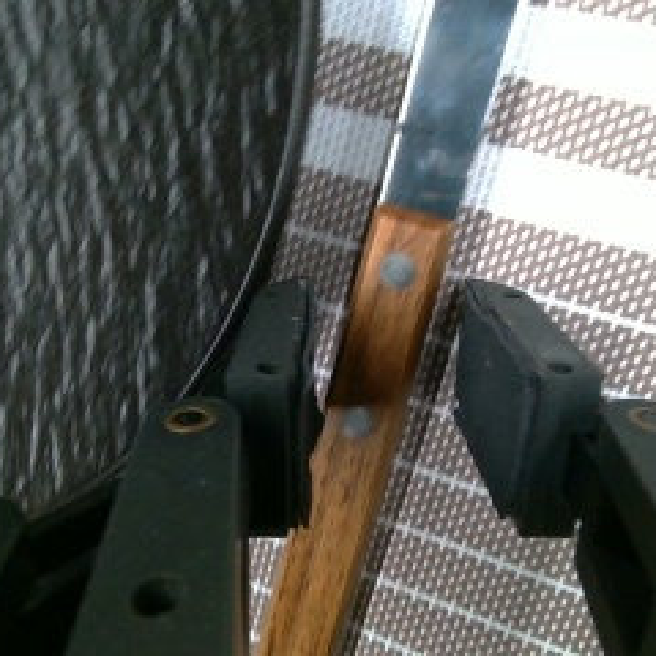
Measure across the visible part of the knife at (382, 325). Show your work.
Actual size: about 1.2 cm
Edge pixels: (349, 317), (423, 337)
Size in the image = sqrt((423 - 349)^2 + (337 - 317)^2) = 77 px
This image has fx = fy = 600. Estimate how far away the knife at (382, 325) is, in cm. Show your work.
Depth = focal length * actual size / size in the image = 600 * 1.2 / 77 = 9.4 cm
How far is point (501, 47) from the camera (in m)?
0.092
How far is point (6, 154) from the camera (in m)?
0.117
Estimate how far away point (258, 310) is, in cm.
9.4
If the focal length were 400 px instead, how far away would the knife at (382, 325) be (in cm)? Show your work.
Depth = focal length * actual size / size in the image = 400 * 1.2 / 77 = 6.2 cm
